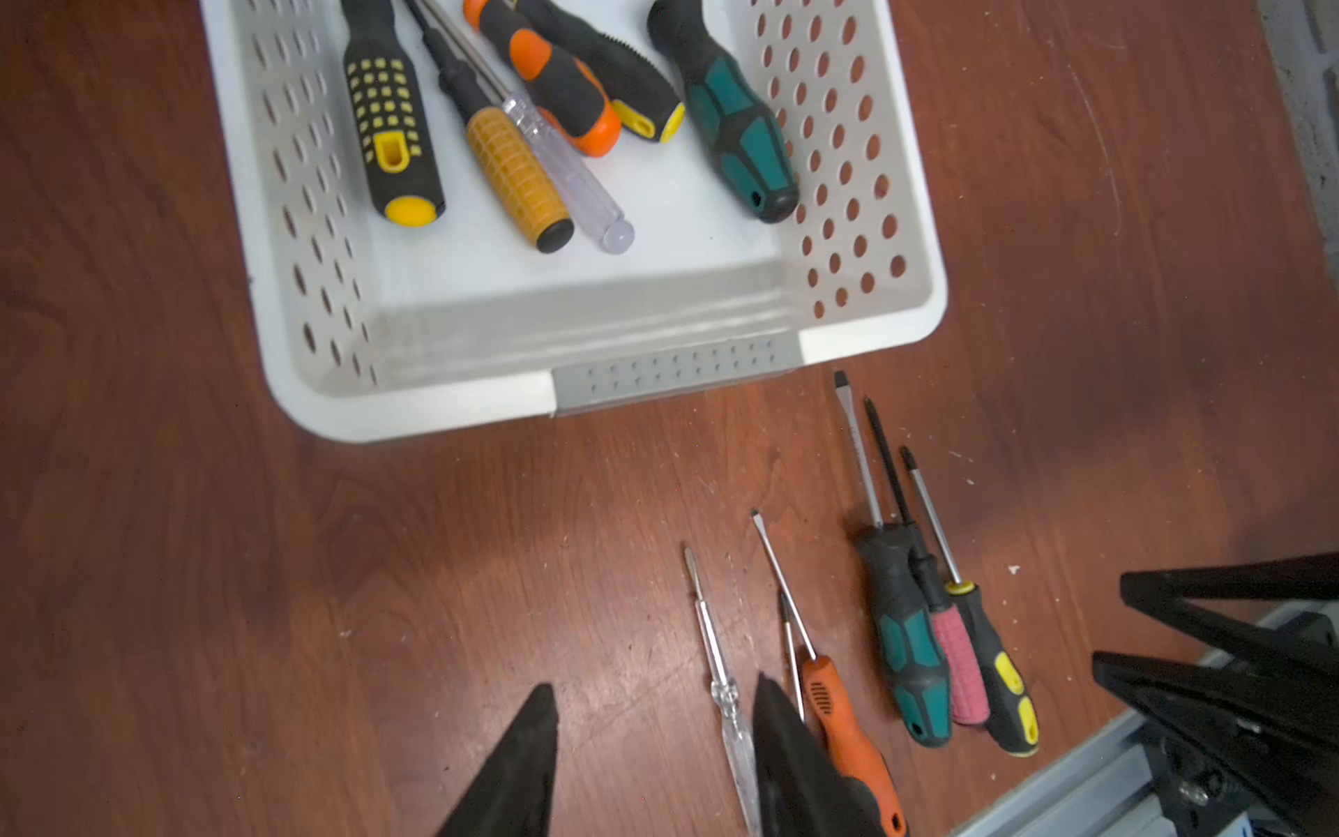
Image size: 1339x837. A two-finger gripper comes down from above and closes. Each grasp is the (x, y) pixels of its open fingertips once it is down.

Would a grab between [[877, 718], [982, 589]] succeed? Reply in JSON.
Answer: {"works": true}

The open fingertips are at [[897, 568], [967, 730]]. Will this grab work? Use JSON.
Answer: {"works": false, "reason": "finger_hits_object"}

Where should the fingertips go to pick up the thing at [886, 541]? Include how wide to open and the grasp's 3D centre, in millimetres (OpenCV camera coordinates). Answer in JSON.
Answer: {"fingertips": [[858, 679], [983, 591]], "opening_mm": 90, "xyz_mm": [138, 101, 245]}

